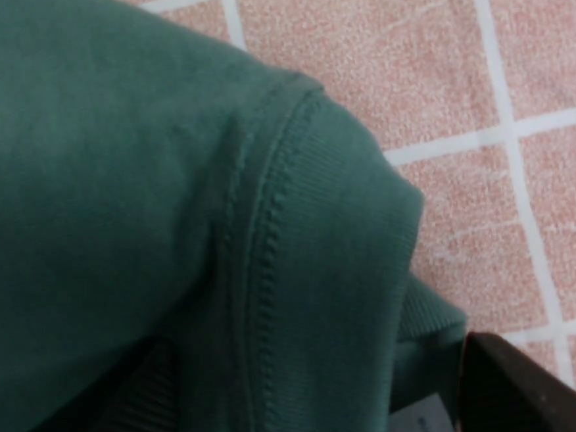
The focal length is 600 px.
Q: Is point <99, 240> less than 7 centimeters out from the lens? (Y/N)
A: N.
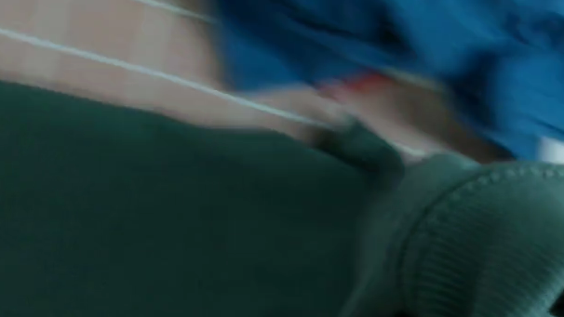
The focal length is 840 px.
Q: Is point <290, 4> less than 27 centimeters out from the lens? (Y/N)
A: N.
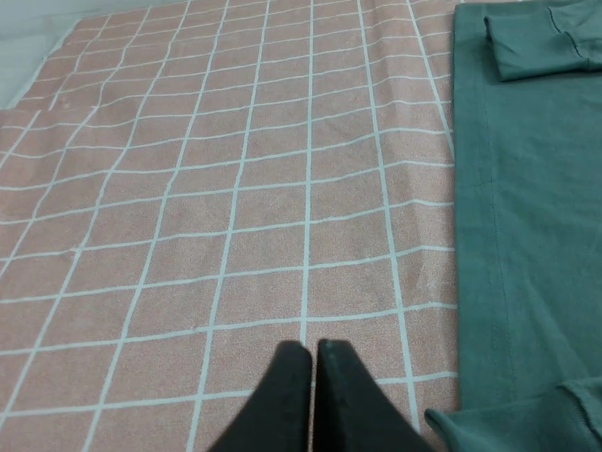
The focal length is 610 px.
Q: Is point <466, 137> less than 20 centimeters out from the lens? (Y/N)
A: N.
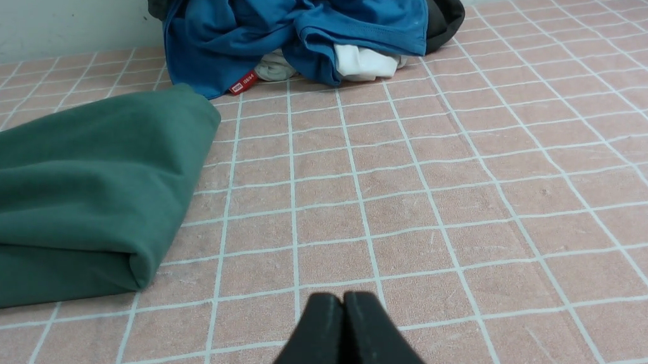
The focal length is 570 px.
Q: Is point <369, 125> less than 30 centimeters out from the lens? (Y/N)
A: N.
